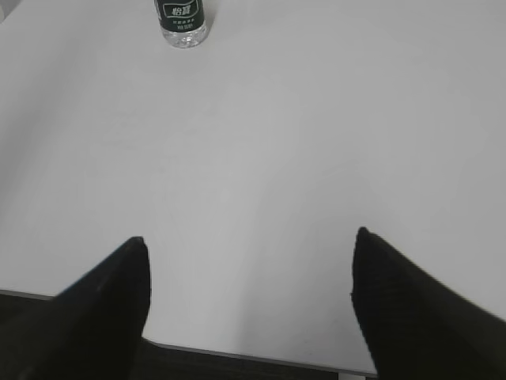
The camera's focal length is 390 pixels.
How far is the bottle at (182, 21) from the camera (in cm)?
49.6
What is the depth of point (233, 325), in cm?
32.0
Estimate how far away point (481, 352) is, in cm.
6.3
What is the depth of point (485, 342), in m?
0.066
